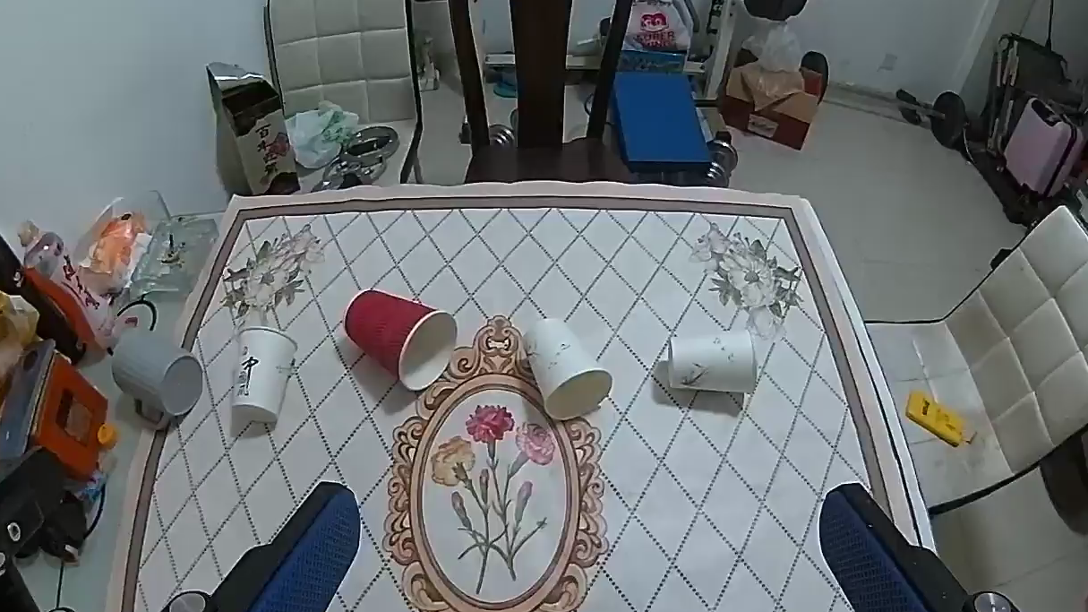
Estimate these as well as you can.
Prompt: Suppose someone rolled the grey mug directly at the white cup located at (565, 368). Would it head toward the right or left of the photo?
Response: Right.

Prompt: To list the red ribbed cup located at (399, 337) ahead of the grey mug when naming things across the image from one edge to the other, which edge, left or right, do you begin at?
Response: Right.

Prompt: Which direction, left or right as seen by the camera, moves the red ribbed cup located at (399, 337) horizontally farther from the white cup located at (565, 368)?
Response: Left.

